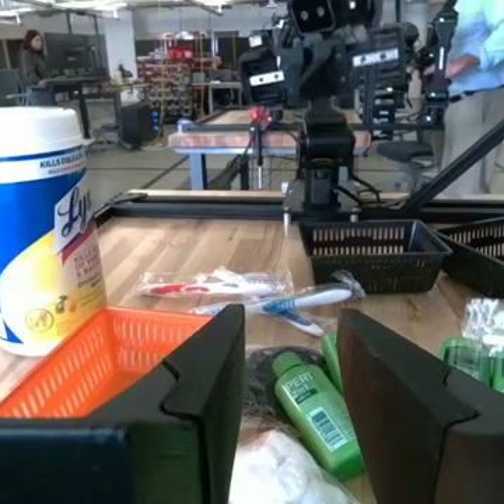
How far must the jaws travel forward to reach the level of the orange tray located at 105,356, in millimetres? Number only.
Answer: 227
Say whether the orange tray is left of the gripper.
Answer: Yes.
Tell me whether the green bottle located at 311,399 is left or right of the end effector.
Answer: right
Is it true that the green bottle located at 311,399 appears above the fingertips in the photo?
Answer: No.
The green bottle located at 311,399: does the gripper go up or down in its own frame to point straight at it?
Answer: down
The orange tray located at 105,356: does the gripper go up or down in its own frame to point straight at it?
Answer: down
